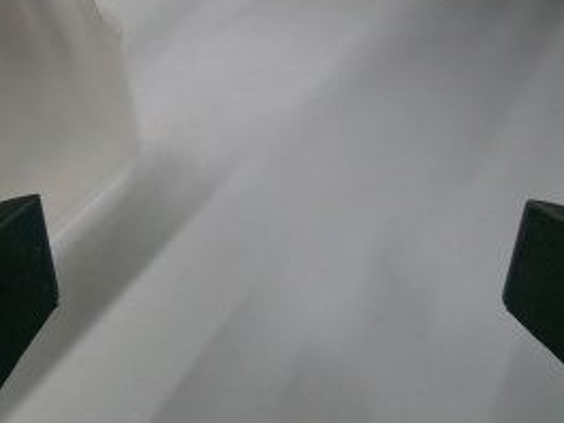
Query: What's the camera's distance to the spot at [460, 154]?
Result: about 18cm
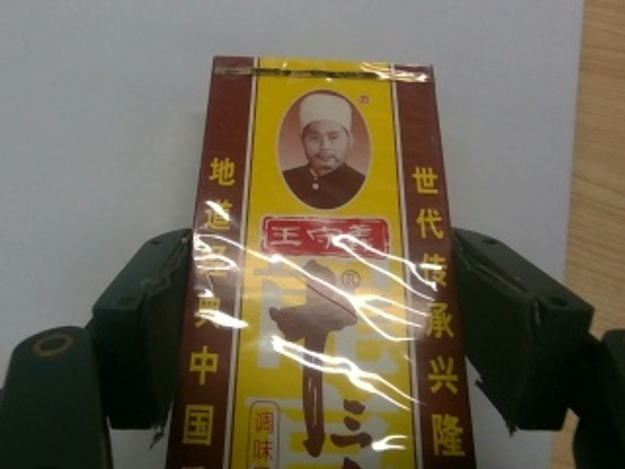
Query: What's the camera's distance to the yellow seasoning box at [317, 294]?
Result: about 9cm
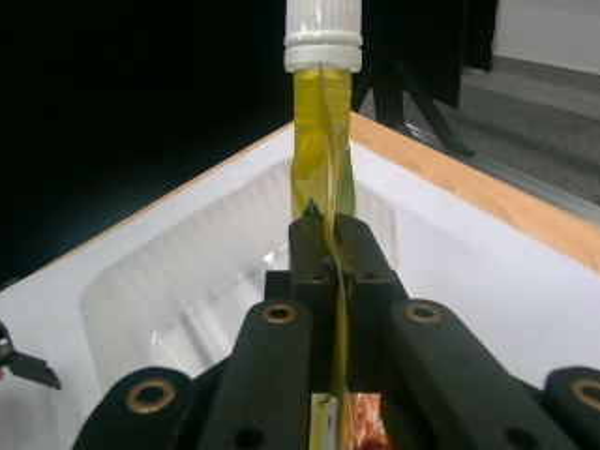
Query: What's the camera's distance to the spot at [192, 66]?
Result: about 122cm
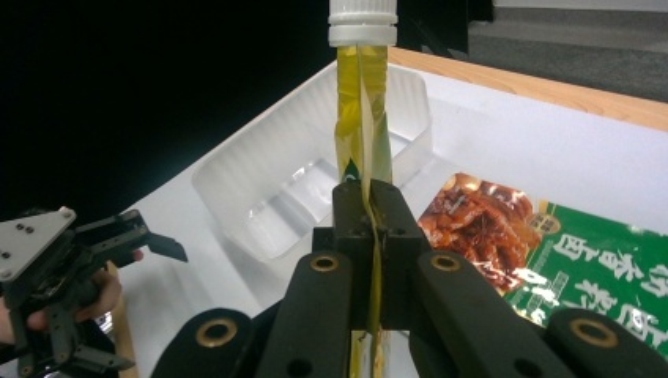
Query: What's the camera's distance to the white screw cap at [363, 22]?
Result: about 10cm
